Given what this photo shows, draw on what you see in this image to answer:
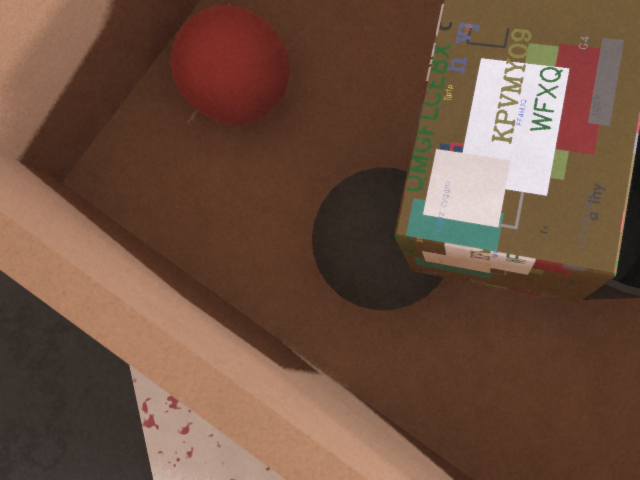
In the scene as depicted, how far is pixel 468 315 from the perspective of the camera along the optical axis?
387 mm

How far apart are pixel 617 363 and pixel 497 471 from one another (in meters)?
0.09

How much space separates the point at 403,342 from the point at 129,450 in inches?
6.31

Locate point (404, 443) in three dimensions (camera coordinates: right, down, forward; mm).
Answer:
(37, 89, 310)

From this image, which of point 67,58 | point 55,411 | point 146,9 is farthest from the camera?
point 55,411

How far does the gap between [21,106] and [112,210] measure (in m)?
0.09

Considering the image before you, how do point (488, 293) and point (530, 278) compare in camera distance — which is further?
point (488, 293)

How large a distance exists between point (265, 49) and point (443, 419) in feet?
0.70

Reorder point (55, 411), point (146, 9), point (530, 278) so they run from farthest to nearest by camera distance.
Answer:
point (55, 411) → point (146, 9) → point (530, 278)

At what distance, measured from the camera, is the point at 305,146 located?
39.5 centimetres

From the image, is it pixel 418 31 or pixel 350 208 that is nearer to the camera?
pixel 350 208

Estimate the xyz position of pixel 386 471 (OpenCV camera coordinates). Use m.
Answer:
(0.019, 0.065, 0.198)

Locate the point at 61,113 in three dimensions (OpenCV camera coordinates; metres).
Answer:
(-0.126, -0.061, 0.343)

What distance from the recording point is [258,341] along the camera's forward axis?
29.9 centimetres

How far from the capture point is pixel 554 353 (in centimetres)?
38.5

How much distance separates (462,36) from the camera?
9.26 inches

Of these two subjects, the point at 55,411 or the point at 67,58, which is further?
the point at 55,411

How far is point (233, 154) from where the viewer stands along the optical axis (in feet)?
1.29

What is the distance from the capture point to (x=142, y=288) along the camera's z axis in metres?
0.21

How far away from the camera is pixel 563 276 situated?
9.15 inches

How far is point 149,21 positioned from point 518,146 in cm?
22.2

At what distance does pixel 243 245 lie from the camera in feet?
1.28

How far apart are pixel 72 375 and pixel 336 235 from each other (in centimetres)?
17.4
